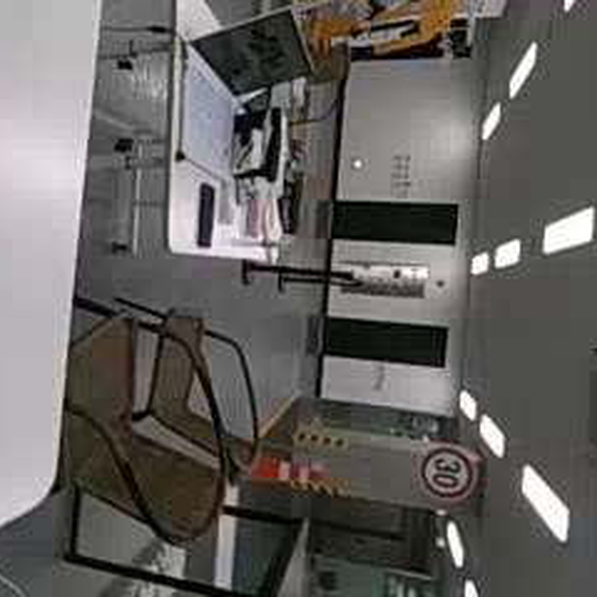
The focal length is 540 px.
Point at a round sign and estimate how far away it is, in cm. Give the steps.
Location: (446, 468)
Edges: (421, 475), (476, 475)
Size in pixels = 476 - 421 = 55 px
Actual size ≈ 42.7 cm
Distance = focal length * actual size / size in pixels = 540 * 42.7 / 55 = 419.2 cm
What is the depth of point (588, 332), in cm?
408.4
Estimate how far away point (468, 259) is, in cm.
941.0
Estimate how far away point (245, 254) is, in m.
1.739
